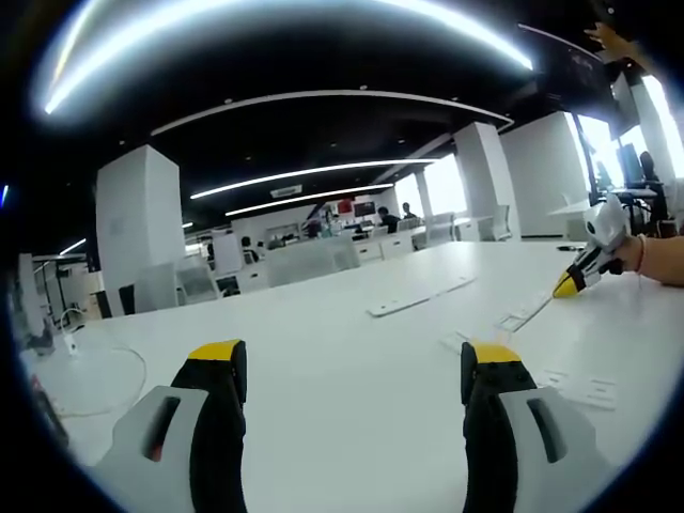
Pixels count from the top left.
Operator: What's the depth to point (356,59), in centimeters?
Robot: roughly 189.4cm
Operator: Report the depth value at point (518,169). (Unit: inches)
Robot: roughly 145.6in
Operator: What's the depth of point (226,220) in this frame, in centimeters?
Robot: roughly 503.5cm
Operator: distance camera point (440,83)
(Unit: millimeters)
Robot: roughly 2405mm
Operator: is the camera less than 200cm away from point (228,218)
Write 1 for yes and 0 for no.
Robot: 0
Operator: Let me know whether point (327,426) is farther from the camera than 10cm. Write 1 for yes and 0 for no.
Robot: 1
